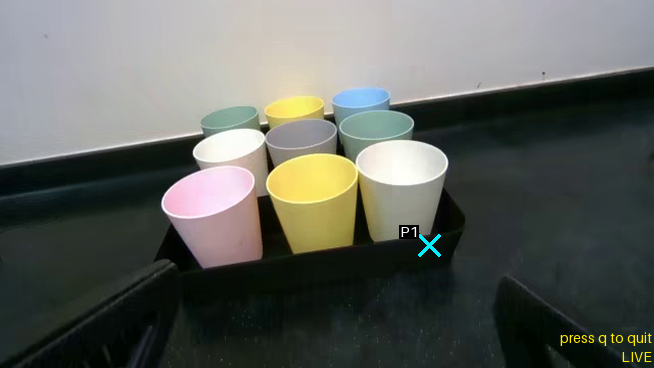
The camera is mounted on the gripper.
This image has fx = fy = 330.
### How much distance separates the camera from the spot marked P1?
Around 260 mm.

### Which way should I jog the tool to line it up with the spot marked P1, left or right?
Right.

